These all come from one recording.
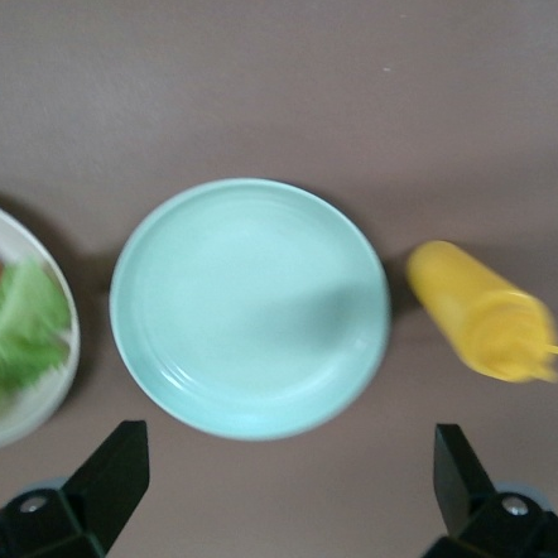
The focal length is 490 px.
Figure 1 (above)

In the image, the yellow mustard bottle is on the right.
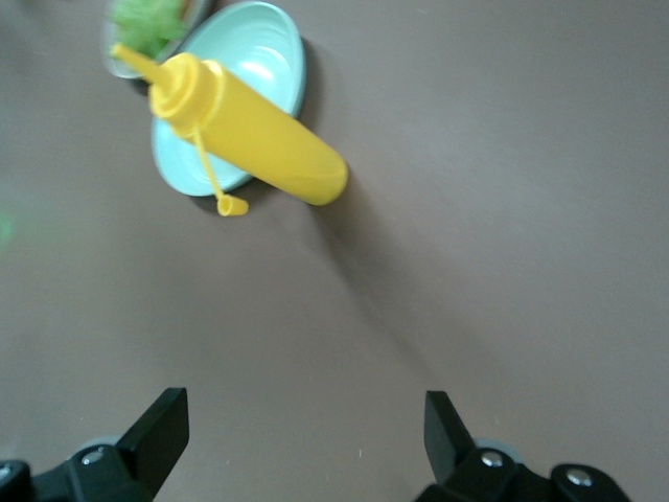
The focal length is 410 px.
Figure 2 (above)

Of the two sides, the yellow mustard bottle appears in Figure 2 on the left.
